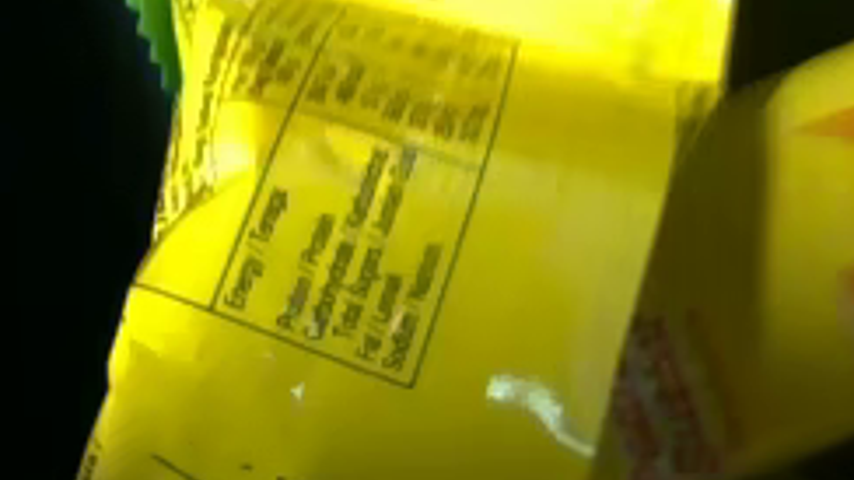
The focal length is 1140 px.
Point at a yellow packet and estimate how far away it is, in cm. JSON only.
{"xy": [453, 68], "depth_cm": 9.7}
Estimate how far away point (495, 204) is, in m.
0.091
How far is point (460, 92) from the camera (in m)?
0.096
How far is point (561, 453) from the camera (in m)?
0.087
